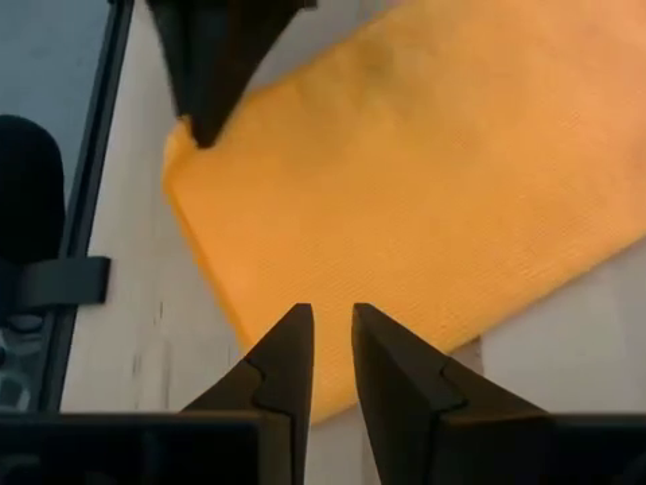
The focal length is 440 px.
> What's the spatial distance between the long orange microfiber cloth at column 460, row 160 and point column 146, row 140?
1. 17 centimeters
2. 10 centimeters
1
> Give me the range from the camera to the long orange microfiber cloth at column 460, row 160.
1. 19 centimeters
2. 28 centimeters
3. 42 centimeters
1
> What's the camera's distance to point column 303, row 194?
1. 12 centimeters
2. 20 centimeters
2
